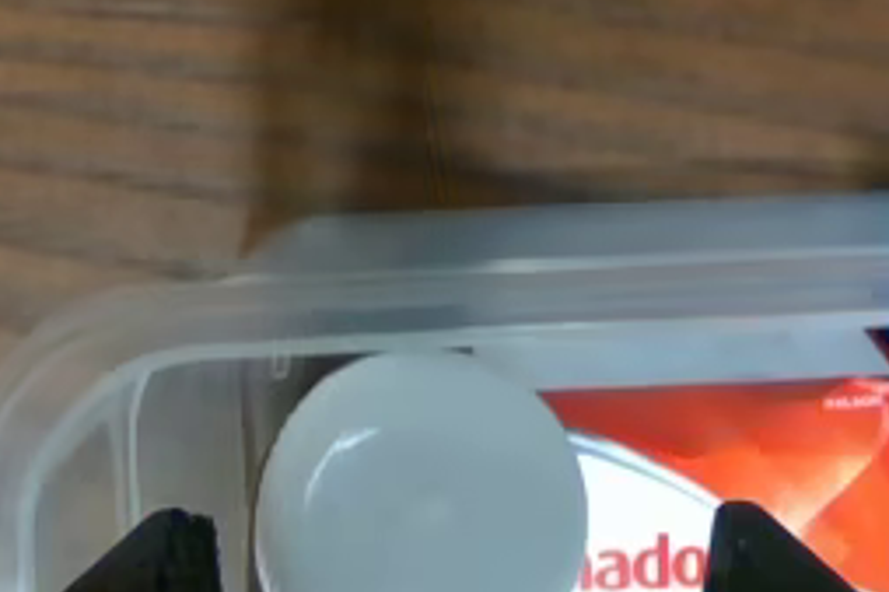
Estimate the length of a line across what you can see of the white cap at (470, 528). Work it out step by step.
Physical size ≈ 2.9 cm
Endpoints: (257, 528), (586, 528)
Size in pixels = 586 - 257 = 329 px
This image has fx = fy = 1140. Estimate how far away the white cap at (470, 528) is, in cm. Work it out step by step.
Distance from the camera = focal length × physical size / size in pixels = 1140 × 2.9 / 329 = 10.0 cm
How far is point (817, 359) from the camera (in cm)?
17.6
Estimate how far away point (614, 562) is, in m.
0.171
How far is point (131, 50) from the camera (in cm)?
20.1
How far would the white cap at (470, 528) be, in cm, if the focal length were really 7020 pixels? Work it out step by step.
Distance from the camera = focal length × physical size / size in pixels = 7020 × 2.9 / 329 = 61.9 cm
